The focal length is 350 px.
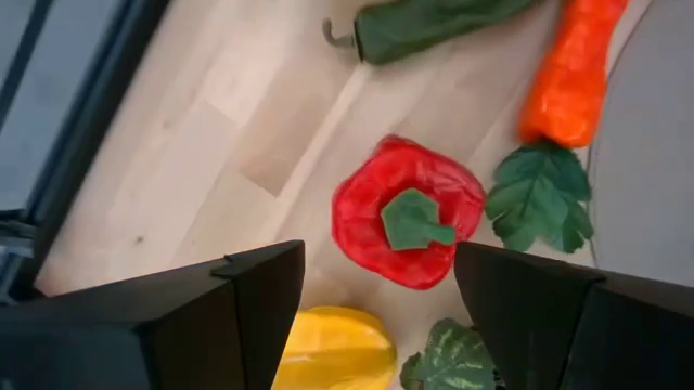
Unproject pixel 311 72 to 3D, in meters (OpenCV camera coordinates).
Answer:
(-0.025, -0.082, 0.227)

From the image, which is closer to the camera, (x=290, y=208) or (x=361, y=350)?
(x=361, y=350)

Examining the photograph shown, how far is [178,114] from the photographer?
9.51 inches

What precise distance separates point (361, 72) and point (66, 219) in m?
0.24

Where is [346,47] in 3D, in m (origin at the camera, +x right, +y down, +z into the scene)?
(-0.002, -0.096, 0.222)

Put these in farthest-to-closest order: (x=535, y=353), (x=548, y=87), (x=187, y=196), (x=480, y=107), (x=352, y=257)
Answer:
(x=187, y=196)
(x=480, y=107)
(x=548, y=87)
(x=352, y=257)
(x=535, y=353)

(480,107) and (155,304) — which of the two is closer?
(155,304)

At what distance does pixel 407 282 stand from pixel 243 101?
0.16 m

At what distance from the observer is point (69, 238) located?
0.26 metres

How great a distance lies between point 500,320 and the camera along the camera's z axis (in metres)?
0.09

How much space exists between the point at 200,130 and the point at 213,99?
0.076 feet

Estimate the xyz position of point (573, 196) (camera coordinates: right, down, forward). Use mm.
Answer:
(112, -1, 175)

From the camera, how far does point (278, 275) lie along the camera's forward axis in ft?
0.26

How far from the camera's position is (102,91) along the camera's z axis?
0.790ft

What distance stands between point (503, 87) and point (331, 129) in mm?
107

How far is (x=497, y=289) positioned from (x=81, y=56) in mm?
301

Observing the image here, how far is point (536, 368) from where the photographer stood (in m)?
0.07

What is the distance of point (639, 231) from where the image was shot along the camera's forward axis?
199 millimetres

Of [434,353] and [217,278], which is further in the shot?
[434,353]

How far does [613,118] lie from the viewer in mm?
199

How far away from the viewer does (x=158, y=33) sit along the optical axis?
0.24 meters

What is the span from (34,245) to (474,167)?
12.36 inches

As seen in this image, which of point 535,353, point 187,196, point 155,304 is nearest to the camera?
point 155,304
